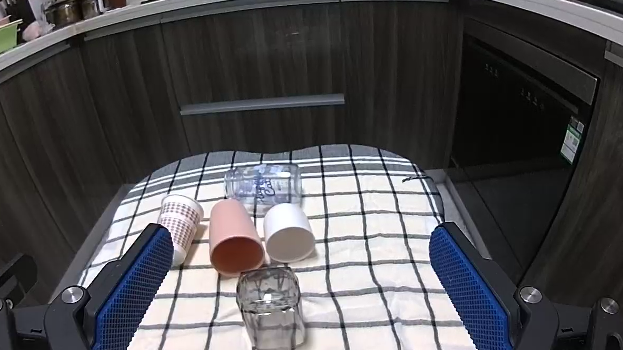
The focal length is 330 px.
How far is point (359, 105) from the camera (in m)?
1.10
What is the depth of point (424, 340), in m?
0.30
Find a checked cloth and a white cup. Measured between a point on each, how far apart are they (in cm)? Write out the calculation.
Checked cloth: pixel (375, 299), depth ≈ 36.2 cm
White cup: pixel (287, 231), depth ≈ 40.9 cm
Difference across the image ≈ 13.7 cm
Depth difference = 40.9 - 36.2 = 4.7 cm
Distance = √(difference across the image² + depth difference²) = √(13.7² + 4.7²) = 14.5 cm
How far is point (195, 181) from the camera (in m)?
0.62
